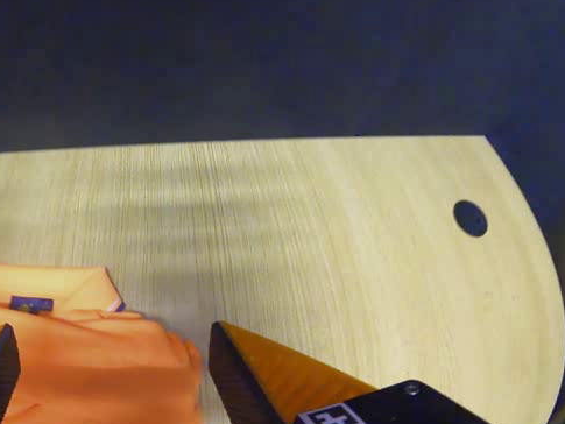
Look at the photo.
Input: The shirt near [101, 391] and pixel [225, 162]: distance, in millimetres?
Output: 298 mm
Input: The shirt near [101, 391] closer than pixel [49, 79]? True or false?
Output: true
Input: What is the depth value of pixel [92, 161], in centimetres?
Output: 38.1 cm
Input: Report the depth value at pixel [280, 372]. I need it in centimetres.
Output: 11.3 cm
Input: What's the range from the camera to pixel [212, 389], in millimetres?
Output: 267 mm
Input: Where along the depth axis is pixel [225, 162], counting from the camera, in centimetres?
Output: 42.1 cm
